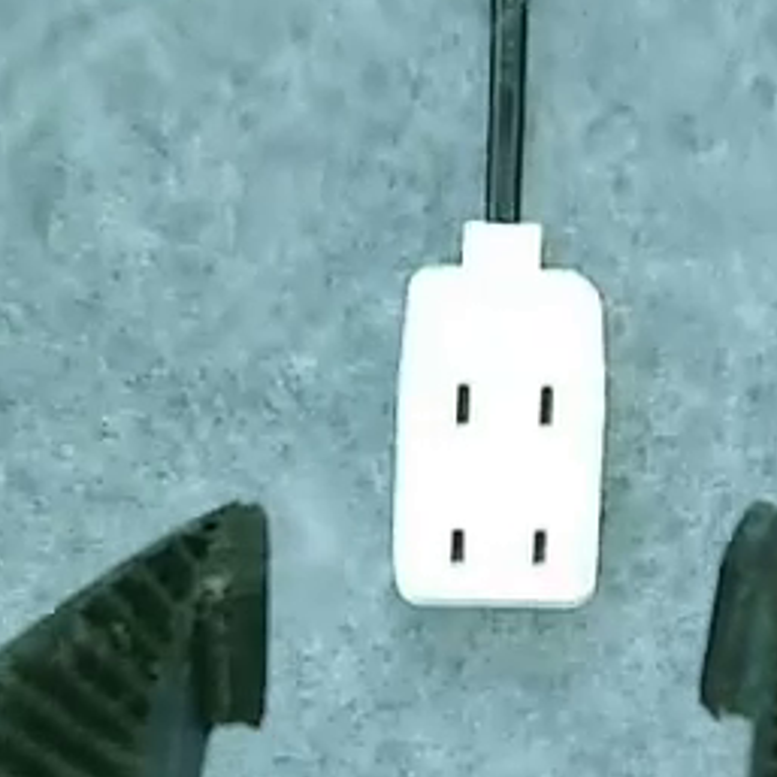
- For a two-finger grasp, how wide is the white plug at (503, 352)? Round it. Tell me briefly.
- About 3 centimeters.
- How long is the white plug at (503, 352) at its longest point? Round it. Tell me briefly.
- Somewhere around 6 centimeters.
